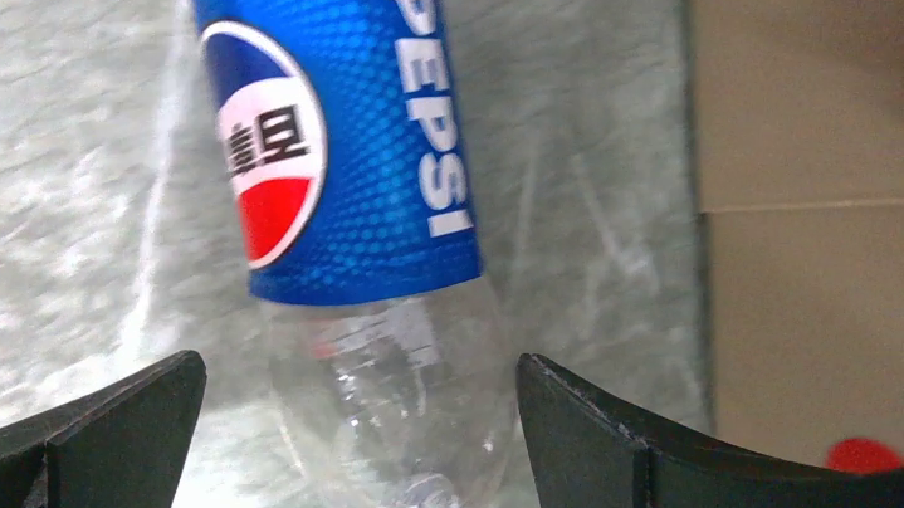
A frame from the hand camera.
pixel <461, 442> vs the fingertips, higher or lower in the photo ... lower
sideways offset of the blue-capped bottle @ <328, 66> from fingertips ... 0.5 centimetres to the left
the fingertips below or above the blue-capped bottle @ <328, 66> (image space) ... below
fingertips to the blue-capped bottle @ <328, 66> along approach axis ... 2.7 centimetres
